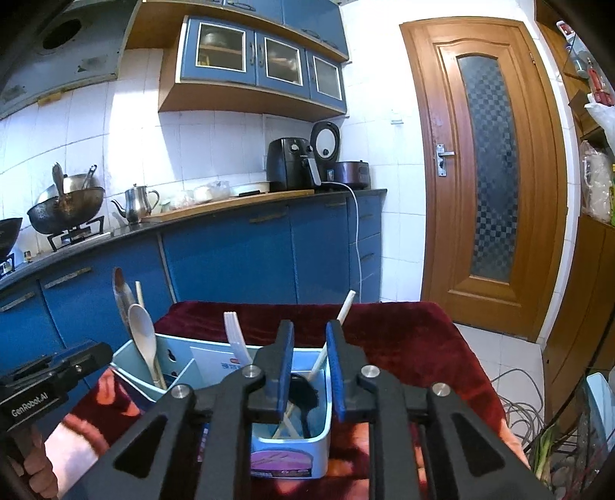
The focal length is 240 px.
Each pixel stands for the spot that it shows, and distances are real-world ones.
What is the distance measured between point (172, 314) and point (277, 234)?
18.84 inches

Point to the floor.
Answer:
[519,388]

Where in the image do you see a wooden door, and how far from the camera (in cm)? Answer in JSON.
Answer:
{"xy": [488, 173], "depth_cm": 88.6}

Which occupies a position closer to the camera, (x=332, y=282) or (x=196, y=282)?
(x=196, y=282)

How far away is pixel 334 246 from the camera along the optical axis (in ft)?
3.587

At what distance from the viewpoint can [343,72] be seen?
119.8 centimetres

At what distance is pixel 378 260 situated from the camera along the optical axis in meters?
1.469

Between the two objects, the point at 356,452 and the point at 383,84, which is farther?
the point at 383,84

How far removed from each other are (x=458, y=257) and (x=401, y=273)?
40.2 centimetres

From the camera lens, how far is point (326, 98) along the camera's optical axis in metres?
1.141

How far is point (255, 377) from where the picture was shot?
73 millimetres

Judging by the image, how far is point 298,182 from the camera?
1094 mm

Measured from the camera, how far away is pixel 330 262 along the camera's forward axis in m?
1.087

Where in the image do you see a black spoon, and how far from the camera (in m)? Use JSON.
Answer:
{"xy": [303, 392], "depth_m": 0.165}

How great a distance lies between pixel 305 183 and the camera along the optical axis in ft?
3.651

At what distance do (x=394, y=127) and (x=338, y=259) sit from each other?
0.880 meters

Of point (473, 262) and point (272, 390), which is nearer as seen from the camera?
point (272, 390)

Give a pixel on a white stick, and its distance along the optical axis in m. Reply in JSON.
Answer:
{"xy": [346, 305], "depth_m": 0.151}

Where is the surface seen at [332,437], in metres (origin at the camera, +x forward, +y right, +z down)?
(0.199, 0.025, 0.179)

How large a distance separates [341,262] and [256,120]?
3.177 feet

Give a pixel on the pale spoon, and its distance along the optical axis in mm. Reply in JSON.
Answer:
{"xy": [144, 342], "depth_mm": 180}

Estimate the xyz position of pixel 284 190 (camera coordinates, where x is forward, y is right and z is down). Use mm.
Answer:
(1087, -116, -369)
